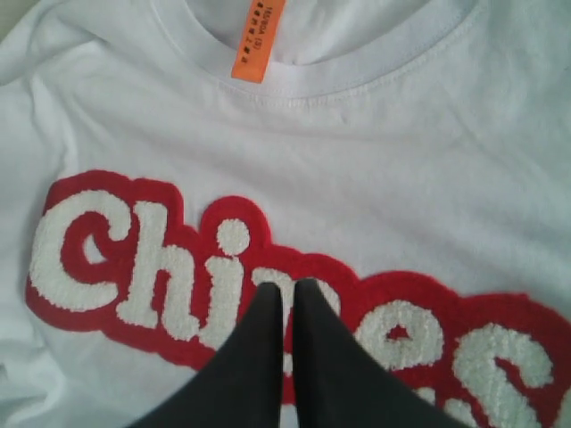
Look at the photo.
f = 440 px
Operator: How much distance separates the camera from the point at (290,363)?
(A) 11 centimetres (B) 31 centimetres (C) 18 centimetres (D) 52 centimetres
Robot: A
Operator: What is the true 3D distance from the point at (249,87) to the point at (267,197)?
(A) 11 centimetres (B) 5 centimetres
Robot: B
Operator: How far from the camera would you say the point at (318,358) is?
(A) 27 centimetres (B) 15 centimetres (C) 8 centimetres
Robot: C
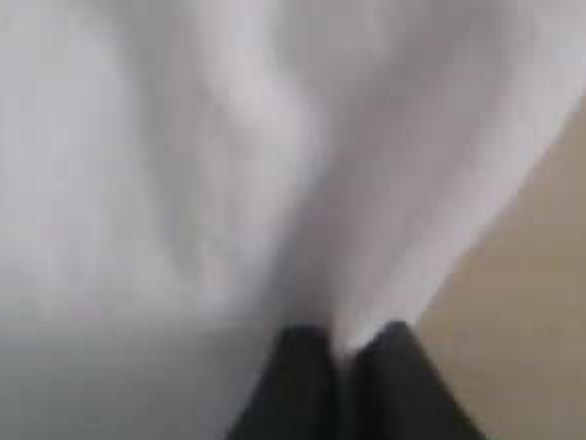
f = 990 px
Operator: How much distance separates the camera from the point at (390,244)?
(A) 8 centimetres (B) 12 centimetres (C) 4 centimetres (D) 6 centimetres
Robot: B
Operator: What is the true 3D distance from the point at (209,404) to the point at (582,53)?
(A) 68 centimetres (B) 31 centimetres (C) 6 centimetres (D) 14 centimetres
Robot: C
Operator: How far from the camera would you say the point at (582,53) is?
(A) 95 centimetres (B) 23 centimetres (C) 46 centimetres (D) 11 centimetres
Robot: D
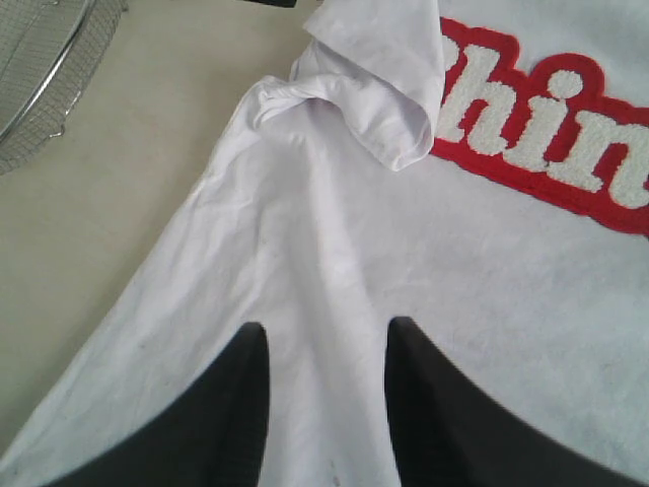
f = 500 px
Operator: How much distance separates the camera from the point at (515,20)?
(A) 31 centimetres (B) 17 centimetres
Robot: A
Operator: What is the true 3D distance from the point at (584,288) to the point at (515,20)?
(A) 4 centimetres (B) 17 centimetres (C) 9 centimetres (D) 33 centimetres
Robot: B
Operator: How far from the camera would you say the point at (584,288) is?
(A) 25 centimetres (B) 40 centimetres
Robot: A
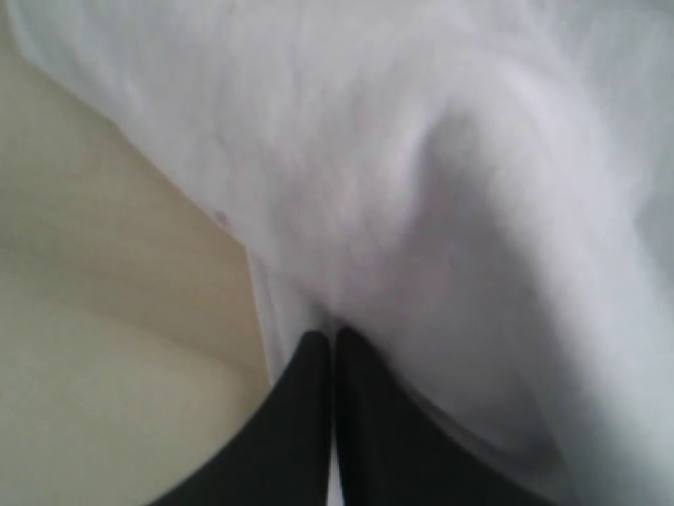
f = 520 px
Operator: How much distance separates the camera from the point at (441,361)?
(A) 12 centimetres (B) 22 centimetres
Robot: A
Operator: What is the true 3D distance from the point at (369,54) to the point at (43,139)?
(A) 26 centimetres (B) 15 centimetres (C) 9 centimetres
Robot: C
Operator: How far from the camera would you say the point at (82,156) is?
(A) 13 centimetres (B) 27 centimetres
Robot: A
